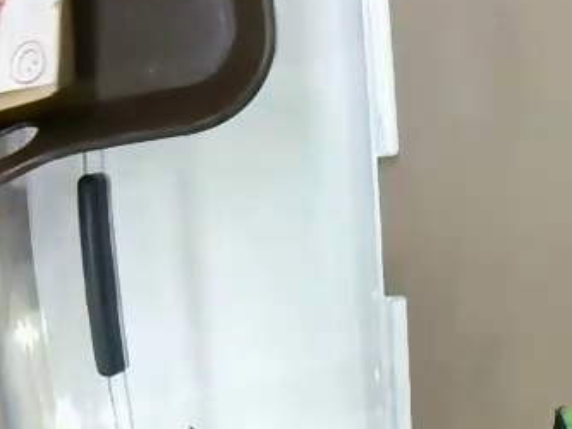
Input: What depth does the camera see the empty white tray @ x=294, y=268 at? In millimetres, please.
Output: Somewhere near 451 mm.
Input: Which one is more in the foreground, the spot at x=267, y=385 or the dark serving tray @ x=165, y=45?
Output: The dark serving tray @ x=165, y=45 is nearer the lens.
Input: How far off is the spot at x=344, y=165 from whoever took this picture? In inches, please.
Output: The spot at x=344, y=165 sits about 17.2 in away.
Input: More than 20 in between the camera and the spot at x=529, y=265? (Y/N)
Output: N
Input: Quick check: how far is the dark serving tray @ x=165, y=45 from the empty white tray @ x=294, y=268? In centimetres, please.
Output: Best guess: 25.1 cm.
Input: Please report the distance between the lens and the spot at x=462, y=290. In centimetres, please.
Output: 44.2 cm from the camera.
